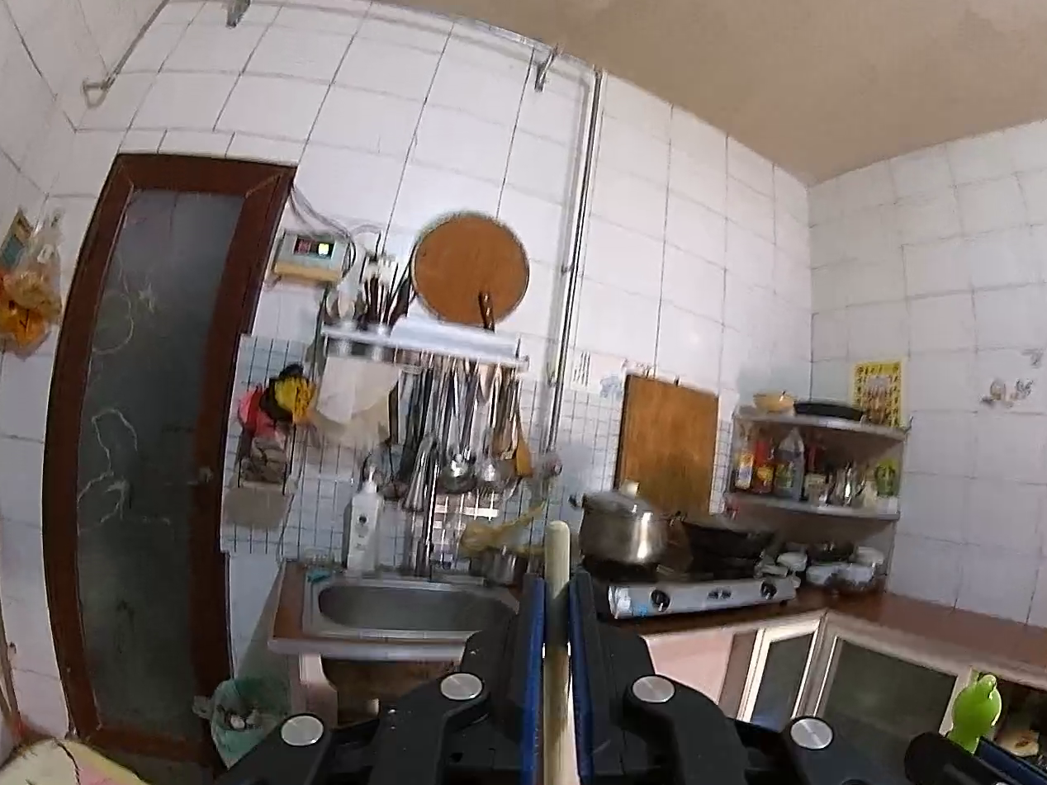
width across the pot @ [621, 529]: 0.23 m.
camera range to the pot @ [621, 529]: 1.27 m.
